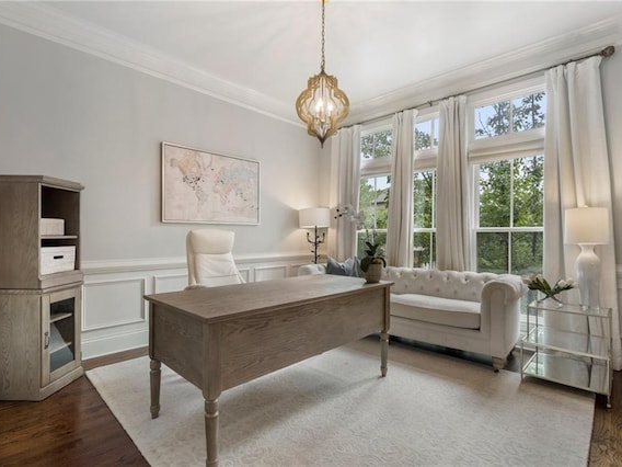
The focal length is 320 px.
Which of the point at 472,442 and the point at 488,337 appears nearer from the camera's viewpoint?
the point at 472,442

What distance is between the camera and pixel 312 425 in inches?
74.2

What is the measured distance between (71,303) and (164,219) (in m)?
1.14

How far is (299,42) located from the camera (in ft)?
9.90

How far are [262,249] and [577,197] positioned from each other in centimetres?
345

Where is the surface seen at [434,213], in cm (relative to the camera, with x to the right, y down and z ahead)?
(155, -25, 400)

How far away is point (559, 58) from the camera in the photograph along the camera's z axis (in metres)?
3.03

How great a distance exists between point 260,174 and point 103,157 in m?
1.80

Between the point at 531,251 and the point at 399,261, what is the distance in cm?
141

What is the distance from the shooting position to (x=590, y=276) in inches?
98.4

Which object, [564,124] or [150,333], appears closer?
[150,333]

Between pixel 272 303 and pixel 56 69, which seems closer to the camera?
pixel 272 303

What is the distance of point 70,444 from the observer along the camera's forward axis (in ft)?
5.76

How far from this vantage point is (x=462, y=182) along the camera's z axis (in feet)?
11.7

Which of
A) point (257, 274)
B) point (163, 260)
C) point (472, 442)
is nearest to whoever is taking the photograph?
point (472, 442)

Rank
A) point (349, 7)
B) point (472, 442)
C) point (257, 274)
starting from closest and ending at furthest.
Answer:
point (472, 442), point (349, 7), point (257, 274)

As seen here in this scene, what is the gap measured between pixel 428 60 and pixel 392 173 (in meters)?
1.33

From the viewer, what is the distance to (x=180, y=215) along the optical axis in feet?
11.6

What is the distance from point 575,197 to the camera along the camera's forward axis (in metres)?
2.87

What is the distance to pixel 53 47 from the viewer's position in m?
2.77

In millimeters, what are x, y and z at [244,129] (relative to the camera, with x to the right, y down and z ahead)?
(-851, -1334, 4156)

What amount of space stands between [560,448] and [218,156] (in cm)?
384

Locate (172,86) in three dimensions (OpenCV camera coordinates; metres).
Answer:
(-1.48, -1.58, 3.47)
